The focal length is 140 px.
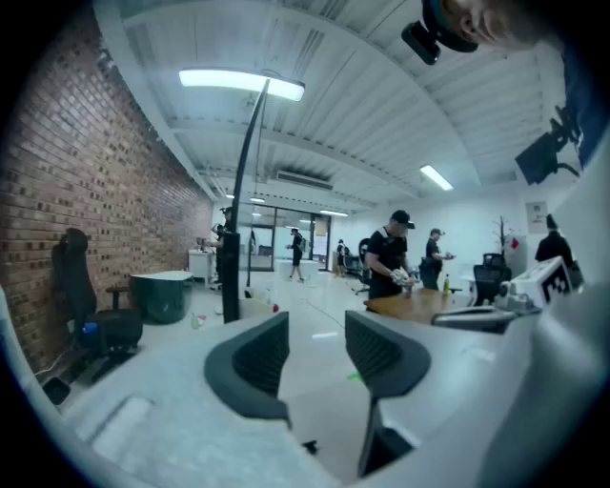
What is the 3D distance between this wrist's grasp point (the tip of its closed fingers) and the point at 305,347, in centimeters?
155.7

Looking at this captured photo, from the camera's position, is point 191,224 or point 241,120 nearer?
point 241,120

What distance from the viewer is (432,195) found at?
2630mm

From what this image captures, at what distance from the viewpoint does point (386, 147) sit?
173.5cm

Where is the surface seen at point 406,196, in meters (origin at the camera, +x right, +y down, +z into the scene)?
(2.533, -1.176, 3.172)

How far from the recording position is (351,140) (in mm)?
1753

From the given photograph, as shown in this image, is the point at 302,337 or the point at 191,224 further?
the point at 191,224

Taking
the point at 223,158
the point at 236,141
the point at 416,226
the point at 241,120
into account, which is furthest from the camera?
the point at 416,226

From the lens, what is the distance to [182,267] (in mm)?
2149

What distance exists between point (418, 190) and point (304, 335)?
3784 millimetres

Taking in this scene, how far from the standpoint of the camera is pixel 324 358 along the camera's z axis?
1.128 metres

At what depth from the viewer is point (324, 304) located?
2.369 meters

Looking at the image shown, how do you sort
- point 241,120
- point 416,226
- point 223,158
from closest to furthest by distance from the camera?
point 241,120
point 223,158
point 416,226

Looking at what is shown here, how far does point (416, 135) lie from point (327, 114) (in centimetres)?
120.3

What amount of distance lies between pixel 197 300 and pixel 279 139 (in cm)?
268.2

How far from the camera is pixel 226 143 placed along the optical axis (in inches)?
71.44

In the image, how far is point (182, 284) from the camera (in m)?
1.246

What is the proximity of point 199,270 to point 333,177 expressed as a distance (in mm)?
3407

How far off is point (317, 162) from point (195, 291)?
3.254 metres

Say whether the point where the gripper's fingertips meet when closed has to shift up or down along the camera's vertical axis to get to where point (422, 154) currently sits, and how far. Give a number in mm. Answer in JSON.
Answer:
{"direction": "up", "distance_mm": 1416}

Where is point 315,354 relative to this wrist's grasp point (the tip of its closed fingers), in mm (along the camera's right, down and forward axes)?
(71, 1038, 1080)

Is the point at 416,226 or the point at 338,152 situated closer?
the point at 338,152

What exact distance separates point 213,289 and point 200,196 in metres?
2.065

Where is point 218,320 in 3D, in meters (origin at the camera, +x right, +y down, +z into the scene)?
(-1.078, 0.950, 1.446)

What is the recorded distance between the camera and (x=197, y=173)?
7.434 feet

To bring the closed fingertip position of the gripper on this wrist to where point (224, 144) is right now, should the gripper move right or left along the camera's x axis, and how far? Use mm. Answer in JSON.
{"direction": "left", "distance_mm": 1338}

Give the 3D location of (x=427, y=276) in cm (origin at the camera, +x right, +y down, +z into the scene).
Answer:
(148.2, 42.8, 145.0)
